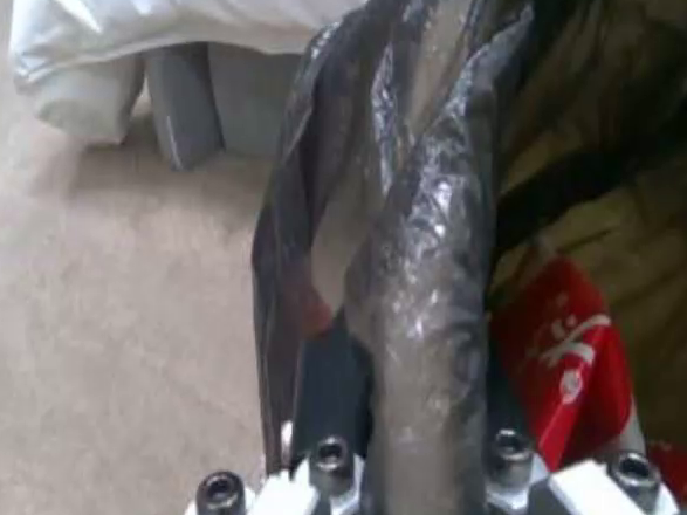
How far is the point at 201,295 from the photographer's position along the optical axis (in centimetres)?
81.2

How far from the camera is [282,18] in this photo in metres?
0.733

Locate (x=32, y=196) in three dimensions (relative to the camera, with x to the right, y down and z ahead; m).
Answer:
(-0.528, -0.078, 0.973)

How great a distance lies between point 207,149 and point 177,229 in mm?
160

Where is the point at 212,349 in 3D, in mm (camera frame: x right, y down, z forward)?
(-170, 91, 745)

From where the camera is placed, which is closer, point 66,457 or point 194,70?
point 66,457

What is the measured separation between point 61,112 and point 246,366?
0.500 metres

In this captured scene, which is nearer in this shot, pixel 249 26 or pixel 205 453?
pixel 205 453

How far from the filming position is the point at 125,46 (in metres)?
0.867

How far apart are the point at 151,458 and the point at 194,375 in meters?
0.101

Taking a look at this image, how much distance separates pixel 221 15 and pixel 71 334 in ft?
1.243

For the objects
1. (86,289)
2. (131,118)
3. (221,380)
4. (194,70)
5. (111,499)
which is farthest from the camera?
(131,118)

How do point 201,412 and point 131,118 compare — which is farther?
point 131,118

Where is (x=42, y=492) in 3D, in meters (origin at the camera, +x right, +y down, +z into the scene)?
(-0.327, 0.192, 0.610)

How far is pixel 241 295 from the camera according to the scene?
2.647 feet

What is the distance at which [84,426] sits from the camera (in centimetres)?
66.6

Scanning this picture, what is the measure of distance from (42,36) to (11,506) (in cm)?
51.4

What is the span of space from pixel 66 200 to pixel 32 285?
17.0 centimetres

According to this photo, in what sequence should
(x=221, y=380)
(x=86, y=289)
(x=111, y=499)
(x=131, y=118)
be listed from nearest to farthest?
(x=111, y=499)
(x=221, y=380)
(x=86, y=289)
(x=131, y=118)

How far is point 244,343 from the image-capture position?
747 mm

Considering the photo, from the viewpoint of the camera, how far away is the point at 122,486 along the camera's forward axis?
61.4cm

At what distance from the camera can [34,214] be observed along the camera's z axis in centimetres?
93.8

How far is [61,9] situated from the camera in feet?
2.712
